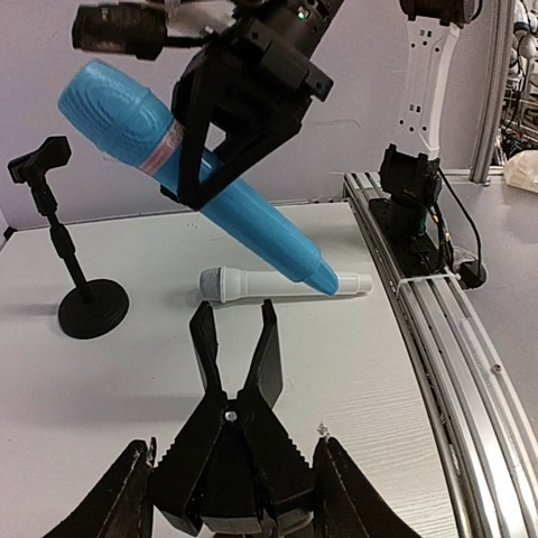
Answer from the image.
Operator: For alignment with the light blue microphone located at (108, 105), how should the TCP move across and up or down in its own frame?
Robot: The gripper should go 7 centimeters left and 8 centimeters up.
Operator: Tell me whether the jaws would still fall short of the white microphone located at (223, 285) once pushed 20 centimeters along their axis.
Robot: yes
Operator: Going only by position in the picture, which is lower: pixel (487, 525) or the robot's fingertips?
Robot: Pixel (487, 525) is lower in the picture.
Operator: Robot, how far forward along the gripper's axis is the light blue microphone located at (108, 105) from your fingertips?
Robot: 14 centimeters ahead.
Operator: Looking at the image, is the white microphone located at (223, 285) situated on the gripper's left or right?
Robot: Left.
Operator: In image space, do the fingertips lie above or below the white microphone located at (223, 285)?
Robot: In the photo, the fingertips are below the white microphone located at (223, 285).
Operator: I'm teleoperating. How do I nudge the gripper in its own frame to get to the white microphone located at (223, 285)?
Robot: In gripper coordinates, the offset from the fingertips to the white microphone located at (223, 285) is 1 centimeter left, 15 centimeters down and 38 centimeters forward.
